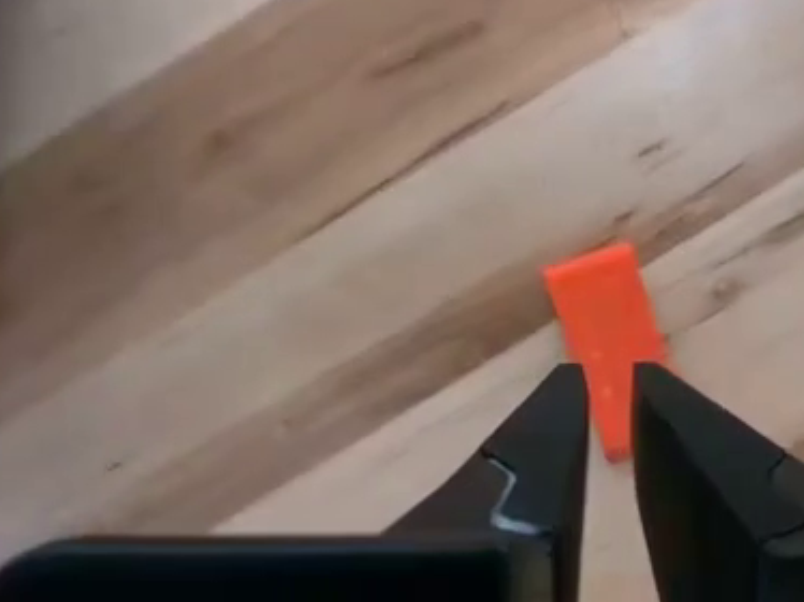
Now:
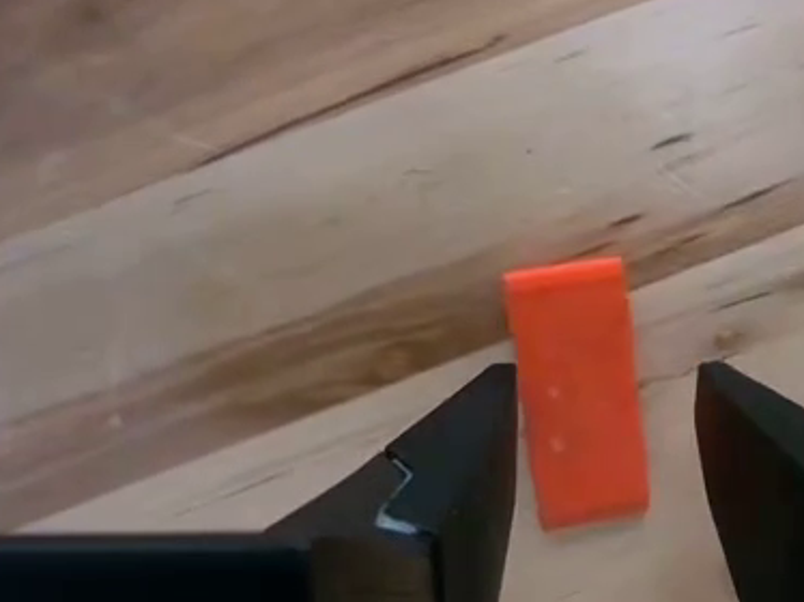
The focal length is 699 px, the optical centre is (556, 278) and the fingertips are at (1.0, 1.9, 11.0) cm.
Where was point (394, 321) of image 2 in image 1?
[469, 321]
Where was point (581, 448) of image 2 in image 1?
[624, 393]
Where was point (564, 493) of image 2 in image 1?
[618, 430]
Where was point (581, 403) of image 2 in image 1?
[619, 360]
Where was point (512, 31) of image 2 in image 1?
[513, 96]
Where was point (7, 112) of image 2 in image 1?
[176, 220]
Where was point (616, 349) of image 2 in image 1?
[638, 316]
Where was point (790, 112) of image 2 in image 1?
[736, 111]
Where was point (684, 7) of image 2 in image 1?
[638, 51]
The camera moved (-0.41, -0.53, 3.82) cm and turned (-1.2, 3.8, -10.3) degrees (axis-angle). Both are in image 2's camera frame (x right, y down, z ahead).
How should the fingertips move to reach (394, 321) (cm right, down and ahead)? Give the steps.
In image 1: (469, 321)
Lens distortion: small
Corrected for the turn = (469, 321) rotated by (1.2, -3.8, 10.3) degrees = (417, 286)
Shift in y = 286 − 321 = -35 px
Pixels from centre = 286 − 278 = 8 px
Depth = (focal length × move down − pixels from centre × move ahead) / shift = (699 × (-0.53) − 8 × 3.82) / (-35) = (-370.47 − 30.56) / (-35) = -401.03 / (-35) = 11.5 cm
Right of the camera = (x − centre x) × depth / focal length = (394 − 556) × 11.5 / 699 = -2.7 cm
Down from the camera = (y − centre y) × depth / focal length = (321 − 278) × 11.5 / 699 = 0.7 cm
From the fingertips = (right, down, depth) − fingertips = (-2.7, 0.7, 11.5) − (1.0, 1.9, 11.0) = (-3.7, -1.2, 0.5) cm
Between the fingers? maybe
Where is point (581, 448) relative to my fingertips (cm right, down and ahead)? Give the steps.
In image 1: (624, 393)
Lens distortion: small
Corrected for the turn = (624, 393) rotated by (1.2, -3.8, 10.3) degrees = (557, 384)
Shift in y = 384 − 448 = -64 px
Pixels from centre = 384 − 278 = 106 px
Depth = (focal length × move down − pixels from centre × move ahead) / shift = (699 × (-0.53) − 106 × 3.82) / (-64) = (-370.47 − 404.92) / (-64) = -775.39 / (-64) = 12.1 cm
Right of the camera = (x − centre x) × depth / focal length = (581 − 556) × 12.1 / 699 = 0.4 cm
Down from the camera = (y − centre y) × depth / focal length = (448 − 278) × 12.1 / 699 = 2.9 cm
From the fingertips = (right, down, depth) − fingertips = (0.4, 2.9, 12.1) − (1.0, 1.9, 11.0) = (-0.6, 1.0, 1.1) cm
Between the fingers? maybe
